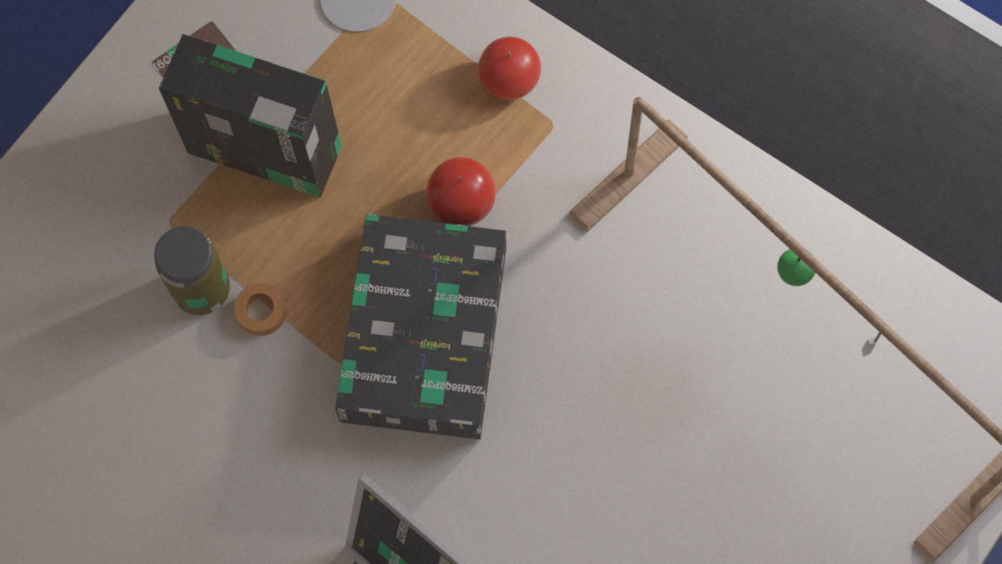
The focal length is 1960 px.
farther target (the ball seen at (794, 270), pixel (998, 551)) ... pixel (998, 551)
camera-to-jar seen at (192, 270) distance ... 2.1 m
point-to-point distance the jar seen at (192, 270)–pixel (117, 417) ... 0.2 m
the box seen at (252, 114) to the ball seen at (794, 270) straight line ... 0.6 m
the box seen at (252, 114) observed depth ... 2.0 m
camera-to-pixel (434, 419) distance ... 2.1 m
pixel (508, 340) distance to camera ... 2.2 m
